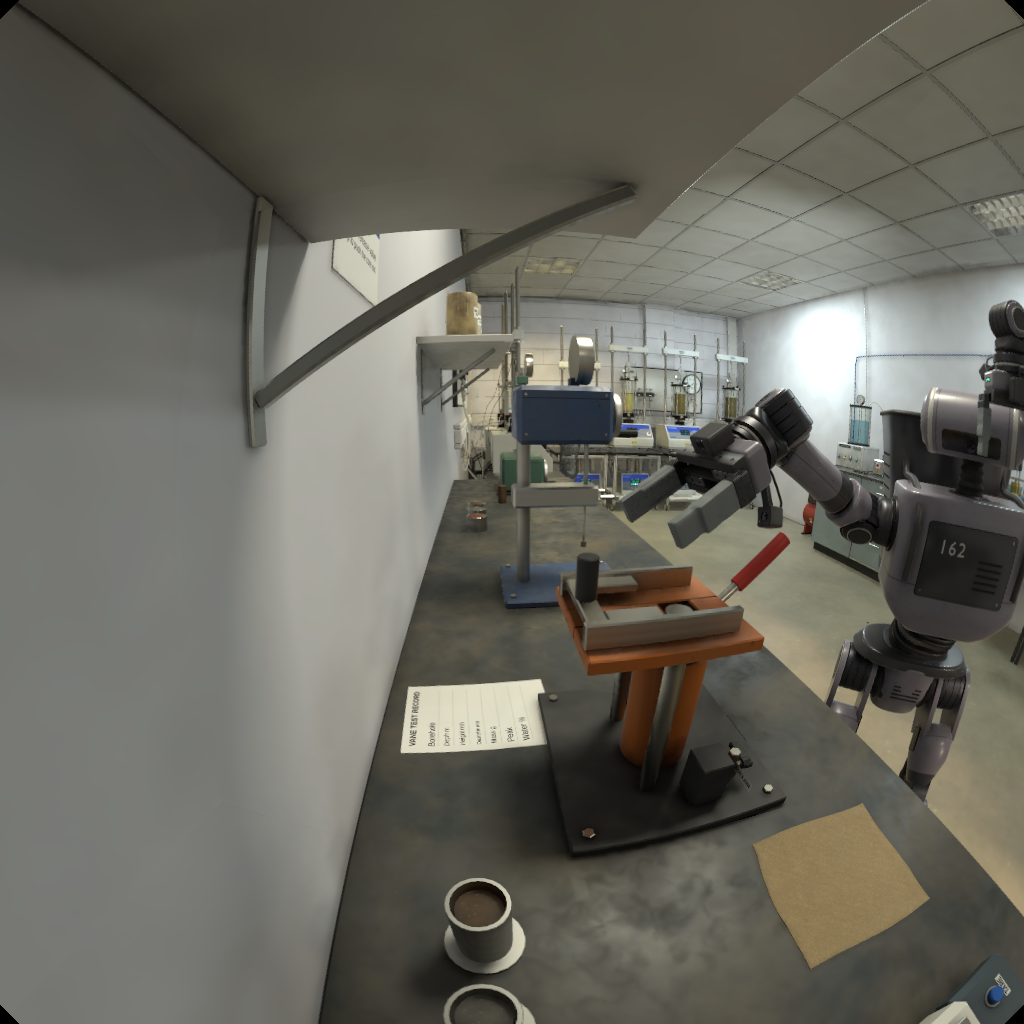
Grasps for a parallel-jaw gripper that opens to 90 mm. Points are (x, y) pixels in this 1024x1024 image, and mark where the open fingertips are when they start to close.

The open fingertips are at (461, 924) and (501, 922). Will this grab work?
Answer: No

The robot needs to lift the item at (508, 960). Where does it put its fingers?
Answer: [[435, 928], [526, 917]]

